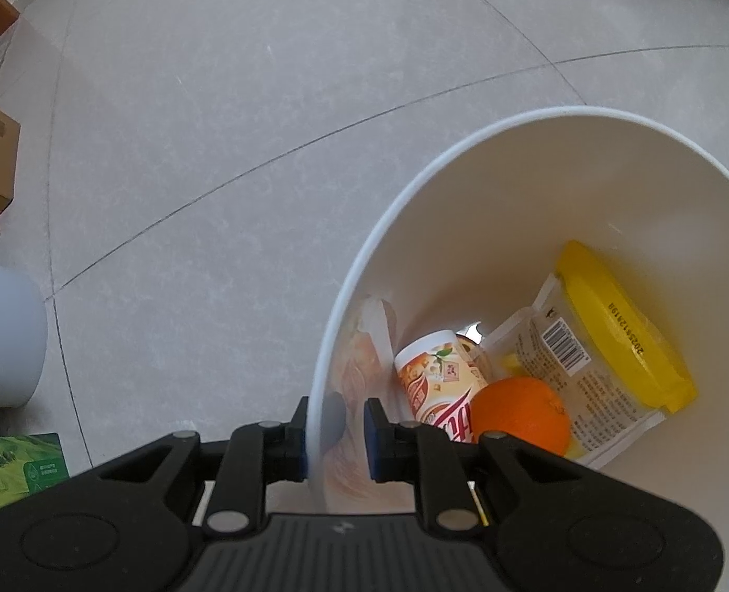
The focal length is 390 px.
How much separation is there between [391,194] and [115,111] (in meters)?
0.489

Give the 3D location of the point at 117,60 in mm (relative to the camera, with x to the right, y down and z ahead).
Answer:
(-462, -461, 538)

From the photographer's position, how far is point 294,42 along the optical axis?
0.489 m

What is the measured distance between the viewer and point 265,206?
43.3cm

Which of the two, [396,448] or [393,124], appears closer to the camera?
[396,448]

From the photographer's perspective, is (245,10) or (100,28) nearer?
(245,10)

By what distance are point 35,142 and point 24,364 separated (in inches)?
18.50

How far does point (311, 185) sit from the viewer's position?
0.434m

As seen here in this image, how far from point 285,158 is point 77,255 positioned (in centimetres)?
33.3

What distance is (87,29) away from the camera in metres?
0.595

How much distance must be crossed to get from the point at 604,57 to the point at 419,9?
0.985 ft

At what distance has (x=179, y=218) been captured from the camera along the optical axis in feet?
1.448

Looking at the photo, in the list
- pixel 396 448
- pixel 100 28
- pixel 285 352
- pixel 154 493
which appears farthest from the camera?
pixel 100 28

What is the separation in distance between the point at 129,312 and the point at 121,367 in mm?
68

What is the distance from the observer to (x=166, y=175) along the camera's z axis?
1.505 feet

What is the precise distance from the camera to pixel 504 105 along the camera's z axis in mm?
436

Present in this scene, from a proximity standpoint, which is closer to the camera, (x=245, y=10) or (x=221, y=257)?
(x=221, y=257)

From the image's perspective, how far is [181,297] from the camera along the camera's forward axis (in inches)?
16.50

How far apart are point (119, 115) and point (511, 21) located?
0.641 meters

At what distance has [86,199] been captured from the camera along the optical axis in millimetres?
470

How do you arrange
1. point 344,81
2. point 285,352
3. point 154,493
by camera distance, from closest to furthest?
point 154,493, point 285,352, point 344,81

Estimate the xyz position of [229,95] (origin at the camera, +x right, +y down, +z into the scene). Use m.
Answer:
(-0.186, -0.286, 0.478)

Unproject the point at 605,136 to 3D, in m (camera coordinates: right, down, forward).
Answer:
(0.102, -0.068, 0.133)
